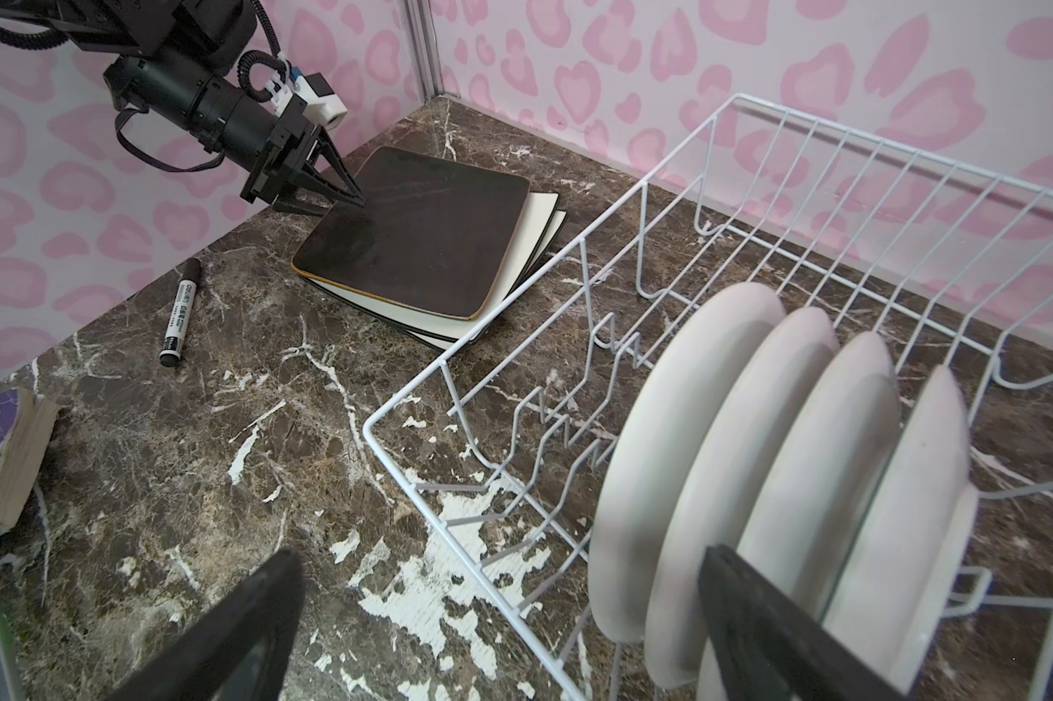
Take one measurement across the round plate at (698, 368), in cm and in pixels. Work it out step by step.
Physical span ≈ 15.9 cm
Opposite edges: (595, 617), (742, 282)
Span in the image = √((742 − 595)² + (617 − 282)²) = 366 px
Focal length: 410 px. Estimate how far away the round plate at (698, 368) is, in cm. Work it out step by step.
Depth = focal length × physical span ÷ span in the image = 410 × 15.9 ÷ 366 = 17.8 cm
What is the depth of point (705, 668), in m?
0.156
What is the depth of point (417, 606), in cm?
28.9
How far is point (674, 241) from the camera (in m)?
0.457
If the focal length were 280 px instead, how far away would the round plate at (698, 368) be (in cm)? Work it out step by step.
Depth = focal length × physical span ÷ span in the image = 280 × 15.9 ÷ 366 = 12.2 cm
